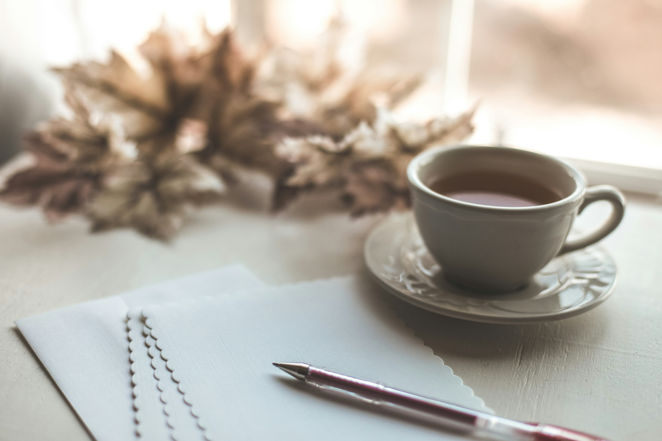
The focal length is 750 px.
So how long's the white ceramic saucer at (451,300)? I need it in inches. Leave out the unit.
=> 5.6
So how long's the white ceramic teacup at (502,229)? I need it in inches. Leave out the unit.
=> 4.6
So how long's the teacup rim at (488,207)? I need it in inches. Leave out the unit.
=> 4.0
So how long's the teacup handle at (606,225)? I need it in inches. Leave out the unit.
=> 2.0
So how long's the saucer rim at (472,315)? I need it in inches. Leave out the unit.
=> 5.1
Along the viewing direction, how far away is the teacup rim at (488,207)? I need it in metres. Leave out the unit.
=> 0.396
